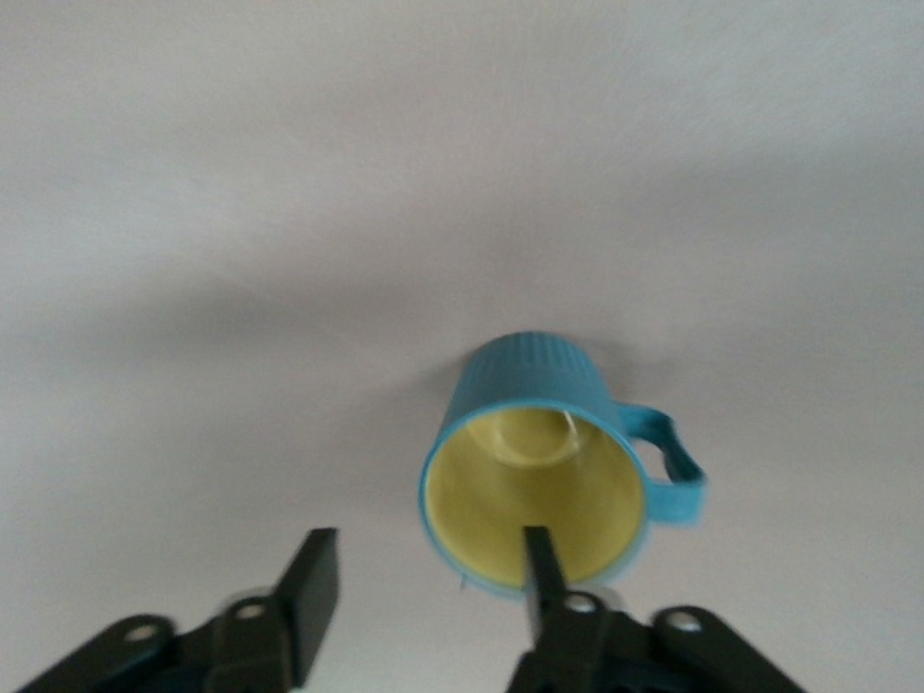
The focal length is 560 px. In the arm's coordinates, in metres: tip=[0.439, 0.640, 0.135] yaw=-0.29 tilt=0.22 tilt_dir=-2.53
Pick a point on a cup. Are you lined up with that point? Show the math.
Cup: pixel (537, 469)
Where the gripper would land: (478, 386)
Error right in the picture ≈ 0.032 m
Error up in the picture ≈ -0.036 m
Picture right, in the arm's axes = (cos(yaw), sin(yaw)) = (cos(-0.29), sin(-0.29)) = (0.958, -0.286)
Picture up, in the arm's axes = (-sin(yaw), cos(yaw)) = (0.286, 0.958)
Move = error right × picture right + error up × picture up = 0.032 × (0.958, -0.286) + (-0.036) × (0.286, 0.958) = (0.020, -0.044) m
Target = tip + move = (0.439, 0.640) + (0.020, -0.044) = (0.459, 0.596) m
Distance to move = √(0.020² + (-0.044)²) = 0.048 m
Lined up (within 0.02 m)? 0.048 ≥ 0.02, so no
